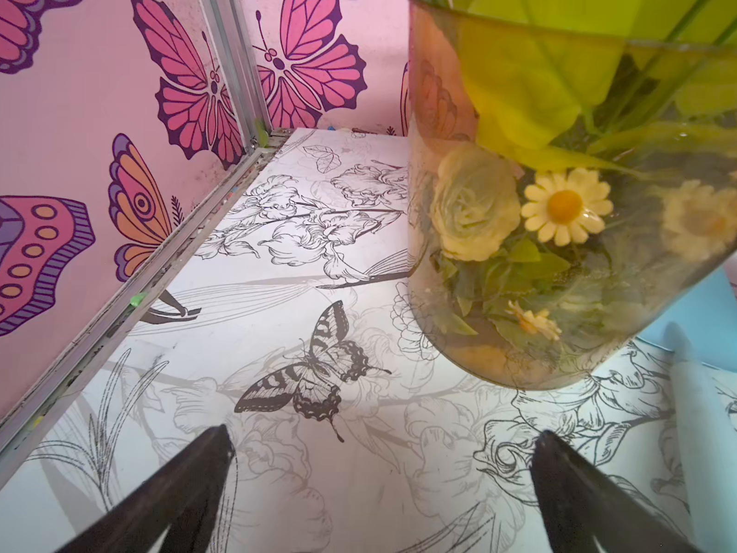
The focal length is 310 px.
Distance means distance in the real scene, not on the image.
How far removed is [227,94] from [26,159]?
226mm

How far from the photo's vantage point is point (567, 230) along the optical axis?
9.9cm

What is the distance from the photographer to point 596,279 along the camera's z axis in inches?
4.22

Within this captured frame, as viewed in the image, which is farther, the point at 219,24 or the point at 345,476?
the point at 219,24

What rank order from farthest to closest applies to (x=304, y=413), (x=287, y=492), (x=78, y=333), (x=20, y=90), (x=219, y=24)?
1. (x=219, y=24)
2. (x=78, y=333)
3. (x=20, y=90)
4. (x=304, y=413)
5. (x=287, y=492)

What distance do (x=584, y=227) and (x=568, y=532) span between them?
3.16 inches

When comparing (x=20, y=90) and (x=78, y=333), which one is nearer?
(x=20, y=90)

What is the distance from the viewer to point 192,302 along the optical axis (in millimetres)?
241

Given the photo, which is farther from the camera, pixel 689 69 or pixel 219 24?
pixel 219 24

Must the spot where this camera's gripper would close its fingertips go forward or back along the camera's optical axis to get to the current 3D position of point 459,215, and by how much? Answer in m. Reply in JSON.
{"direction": "forward", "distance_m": 0.026}

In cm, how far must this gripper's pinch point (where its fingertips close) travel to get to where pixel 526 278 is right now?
7.9

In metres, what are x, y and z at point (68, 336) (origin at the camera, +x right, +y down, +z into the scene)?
(-0.251, 0.047, 0.272)

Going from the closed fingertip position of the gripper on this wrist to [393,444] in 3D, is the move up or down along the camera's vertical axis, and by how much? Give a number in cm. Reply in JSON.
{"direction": "down", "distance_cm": 3.7}

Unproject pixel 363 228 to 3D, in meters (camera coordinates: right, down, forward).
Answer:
(-0.004, -0.042, 0.285)

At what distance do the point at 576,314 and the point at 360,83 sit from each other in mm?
385

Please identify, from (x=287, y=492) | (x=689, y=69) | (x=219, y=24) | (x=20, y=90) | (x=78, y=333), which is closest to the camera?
(x=689, y=69)

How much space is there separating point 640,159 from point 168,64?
406 millimetres

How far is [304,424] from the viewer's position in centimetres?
17.9

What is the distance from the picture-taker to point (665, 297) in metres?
0.117

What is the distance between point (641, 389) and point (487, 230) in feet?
0.502

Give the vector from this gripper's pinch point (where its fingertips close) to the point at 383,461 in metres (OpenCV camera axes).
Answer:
(0.004, 0.042, 0.069)

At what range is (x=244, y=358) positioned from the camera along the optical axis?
208 millimetres

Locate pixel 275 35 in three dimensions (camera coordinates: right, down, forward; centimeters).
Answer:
(-11.5, -28.2, 38.7)

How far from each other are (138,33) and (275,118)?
18.6 centimetres

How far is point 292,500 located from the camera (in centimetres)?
15.7

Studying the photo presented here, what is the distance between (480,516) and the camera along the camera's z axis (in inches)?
5.79

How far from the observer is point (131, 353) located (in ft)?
0.704
